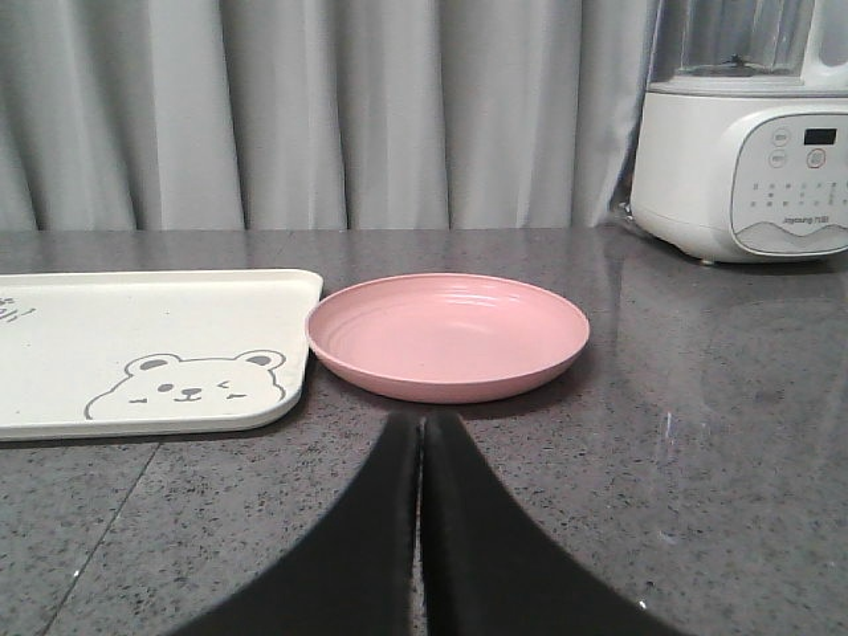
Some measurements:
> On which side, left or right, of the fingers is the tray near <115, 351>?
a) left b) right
a
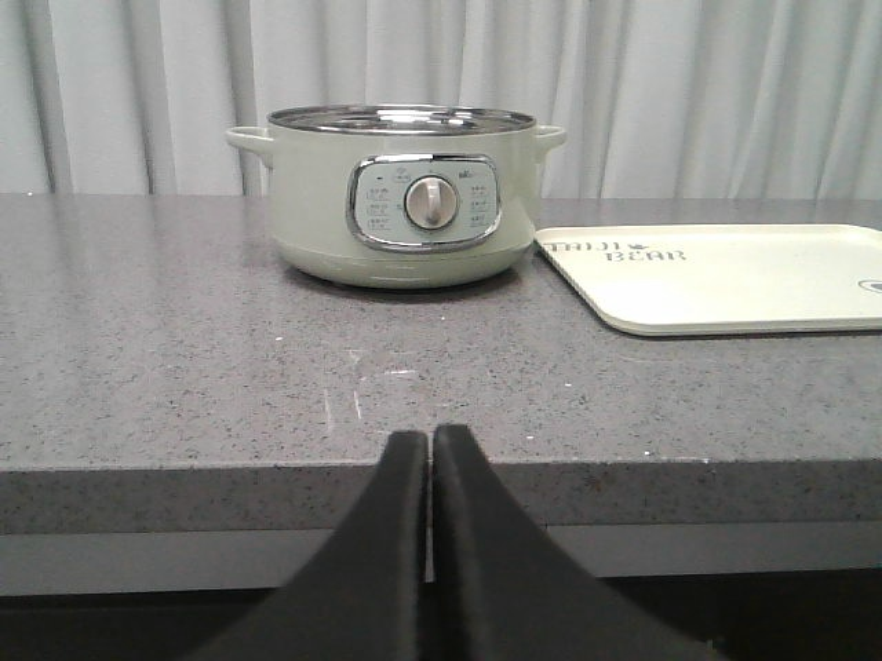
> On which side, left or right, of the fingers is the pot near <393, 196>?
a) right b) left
b
